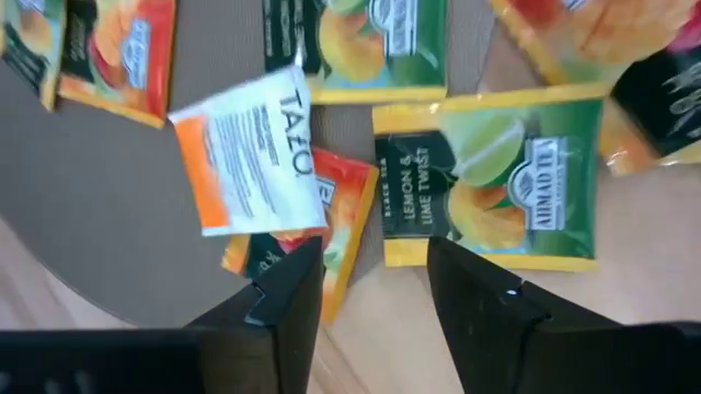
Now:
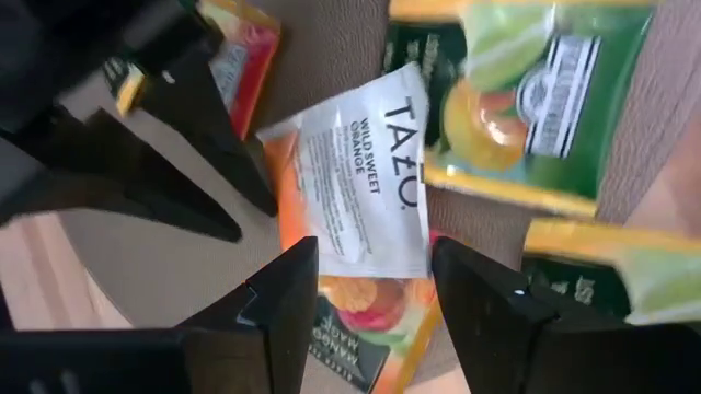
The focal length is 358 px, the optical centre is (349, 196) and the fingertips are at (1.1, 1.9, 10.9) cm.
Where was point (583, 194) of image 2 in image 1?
[430, 83]
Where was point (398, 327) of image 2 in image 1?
[329, 248]
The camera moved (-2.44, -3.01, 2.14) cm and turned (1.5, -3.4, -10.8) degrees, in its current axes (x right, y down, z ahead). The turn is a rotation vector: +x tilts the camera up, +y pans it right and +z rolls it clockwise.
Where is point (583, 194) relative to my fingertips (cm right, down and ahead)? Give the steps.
Match in image 1: (430, 83)
Lens distortion: small
Without the rotation = (430, 83) rotated by (-1.5, 3.4, 10.8) degrees = (471, 111)
Shift in x = 471 - 583 = -112 px
Pixels from centre = 471 - 349 = 122 px
Depth = (focal length × move right - pixels from centre × move ahead) / shift = (358 × (-2.44) - 122 × 2.14) / (-112) = (-873.52 - 261.08) / (-112) = -1134.6 / (-112) = 10.1 cm
Right of the camera = (x - centre x) × depth / focal length = (583 - 349) × 10.1 / 358 = 6.6 cm
Down from the camera = (y - centre y) × depth / focal length = (194 - 196) × 10.1 / 358 = -0.1 cm
Offset = (right, down, depth) - fingertips = (6.6, -0.1, 10.1) - (1.1, 1.9, 10.9) = (5.5, -2.0, -0.8) cm
Would closing now pinch that exact spot? no
